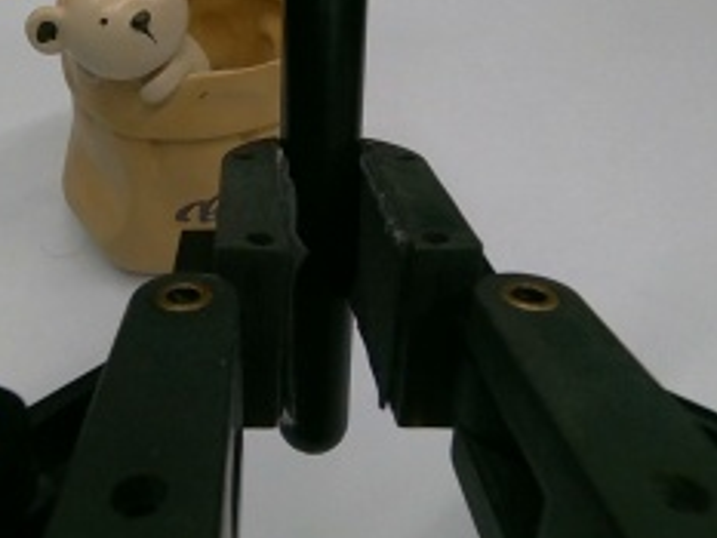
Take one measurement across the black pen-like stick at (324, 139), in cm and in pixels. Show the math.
Physical span ≈ 1.0 cm
Edges: (284, 139), (358, 139)
Span in the image = 358 - 284 = 74 px
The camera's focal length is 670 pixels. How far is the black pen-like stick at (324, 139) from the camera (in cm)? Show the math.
Depth = focal length · physical span / span in the image = 670 · 1.0 / 74 = 9.1 cm
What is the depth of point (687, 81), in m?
0.290
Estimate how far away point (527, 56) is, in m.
0.296
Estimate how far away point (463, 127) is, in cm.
26.1
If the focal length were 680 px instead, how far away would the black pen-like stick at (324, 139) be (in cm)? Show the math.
Depth = focal length · physical span / span in the image = 680 · 1.0 / 74 = 9.2 cm
